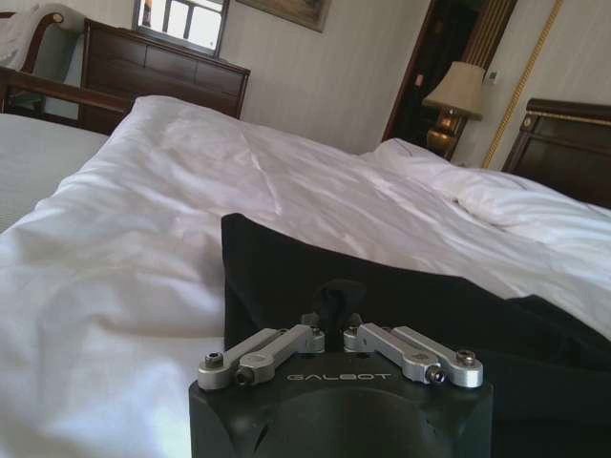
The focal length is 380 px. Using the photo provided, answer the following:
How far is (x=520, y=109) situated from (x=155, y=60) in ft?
8.420

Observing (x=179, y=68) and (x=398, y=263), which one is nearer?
(x=398, y=263)

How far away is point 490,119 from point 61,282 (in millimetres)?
2899

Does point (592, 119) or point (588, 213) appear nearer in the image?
point (588, 213)

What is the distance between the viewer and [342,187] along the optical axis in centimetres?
89.5

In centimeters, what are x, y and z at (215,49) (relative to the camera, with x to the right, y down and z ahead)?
(-78.9, -158.4, 319.7)

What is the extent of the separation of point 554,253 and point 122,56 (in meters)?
2.949

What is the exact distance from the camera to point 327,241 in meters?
0.547

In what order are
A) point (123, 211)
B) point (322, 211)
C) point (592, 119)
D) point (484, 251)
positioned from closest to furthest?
1. point (123, 211)
2. point (322, 211)
3. point (484, 251)
4. point (592, 119)

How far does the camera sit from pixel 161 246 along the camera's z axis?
367mm

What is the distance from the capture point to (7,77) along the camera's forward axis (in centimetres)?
136.6

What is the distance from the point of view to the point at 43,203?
0.419 meters

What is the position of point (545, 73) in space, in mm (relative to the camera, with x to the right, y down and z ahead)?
(1449, -980, 2278)

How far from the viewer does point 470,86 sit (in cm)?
249.3

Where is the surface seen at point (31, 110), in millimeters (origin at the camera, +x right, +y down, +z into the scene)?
(-2104, -946, 2836)

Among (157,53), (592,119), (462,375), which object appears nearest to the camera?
(462,375)

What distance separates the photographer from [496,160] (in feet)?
8.253

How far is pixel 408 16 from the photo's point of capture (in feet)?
11.745

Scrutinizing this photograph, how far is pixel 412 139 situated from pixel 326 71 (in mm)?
1092

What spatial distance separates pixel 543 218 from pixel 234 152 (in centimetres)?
80.1

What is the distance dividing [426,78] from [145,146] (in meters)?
3.541

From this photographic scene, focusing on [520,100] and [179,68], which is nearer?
[520,100]

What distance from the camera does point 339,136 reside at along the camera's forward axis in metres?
3.863
